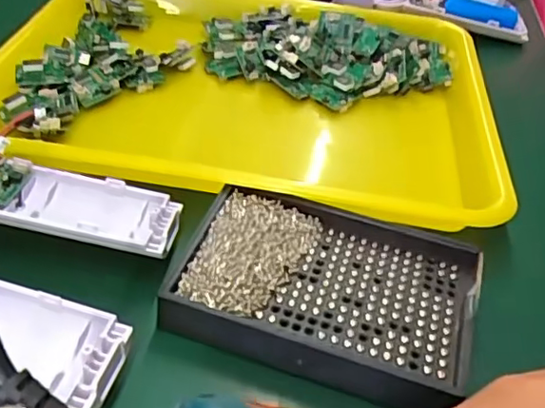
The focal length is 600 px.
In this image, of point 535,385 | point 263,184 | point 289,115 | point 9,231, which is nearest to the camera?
point 535,385

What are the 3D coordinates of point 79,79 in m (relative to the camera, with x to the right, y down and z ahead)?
(-0.129, -0.083, 0.394)

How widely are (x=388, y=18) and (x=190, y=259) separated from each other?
0.958 ft

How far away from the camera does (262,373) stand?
10.58 inches

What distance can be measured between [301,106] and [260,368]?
209 mm

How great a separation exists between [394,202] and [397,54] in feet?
0.51

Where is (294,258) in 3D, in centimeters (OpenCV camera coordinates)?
(1.1, 2.7, 29.9)

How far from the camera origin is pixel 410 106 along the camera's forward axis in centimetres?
43.7

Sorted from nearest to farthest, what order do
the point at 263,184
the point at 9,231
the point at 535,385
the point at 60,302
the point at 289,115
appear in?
the point at 535,385 → the point at 60,302 → the point at 9,231 → the point at 263,184 → the point at 289,115

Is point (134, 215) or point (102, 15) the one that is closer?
point (134, 215)

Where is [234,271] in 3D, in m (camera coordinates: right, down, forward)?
(-0.018, 0.032, 0.284)

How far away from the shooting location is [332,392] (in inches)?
10.38

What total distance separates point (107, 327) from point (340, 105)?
240mm

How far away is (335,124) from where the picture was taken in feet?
1.35

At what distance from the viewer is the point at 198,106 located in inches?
16.61

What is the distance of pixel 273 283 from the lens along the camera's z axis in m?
0.29

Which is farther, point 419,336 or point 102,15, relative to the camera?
point 102,15

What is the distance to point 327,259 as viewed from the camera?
30.3 cm

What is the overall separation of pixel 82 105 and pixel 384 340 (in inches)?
9.60

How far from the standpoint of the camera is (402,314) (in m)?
0.28

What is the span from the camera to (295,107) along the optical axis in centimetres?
42.1

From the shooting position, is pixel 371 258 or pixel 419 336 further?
pixel 371 258

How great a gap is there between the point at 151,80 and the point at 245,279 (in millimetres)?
192
